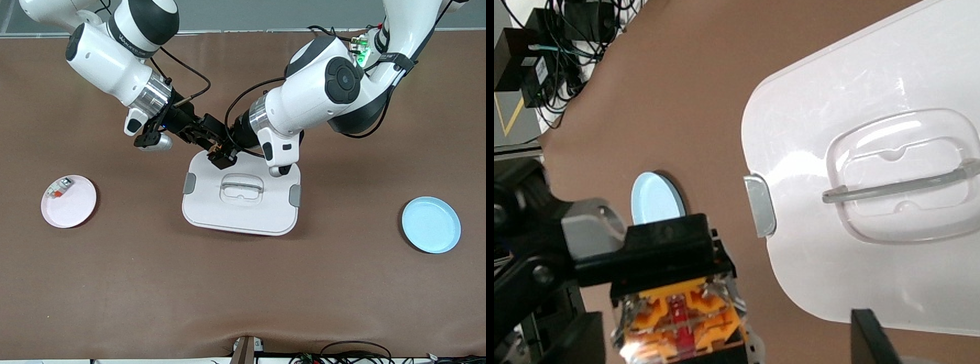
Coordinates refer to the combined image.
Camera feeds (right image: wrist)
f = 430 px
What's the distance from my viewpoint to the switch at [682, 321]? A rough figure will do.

114 mm, roughly.

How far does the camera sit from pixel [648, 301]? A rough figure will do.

113 mm from the camera.

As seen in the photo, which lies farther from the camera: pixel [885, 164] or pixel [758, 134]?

The farther one is pixel [758, 134].

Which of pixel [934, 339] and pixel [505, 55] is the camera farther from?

It's pixel [505, 55].

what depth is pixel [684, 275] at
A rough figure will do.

It's roughly 112 mm from the lens.

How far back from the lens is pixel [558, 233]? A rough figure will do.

Somewhere near 108 mm.

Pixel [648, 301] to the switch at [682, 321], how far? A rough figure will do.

I get 10 mm.

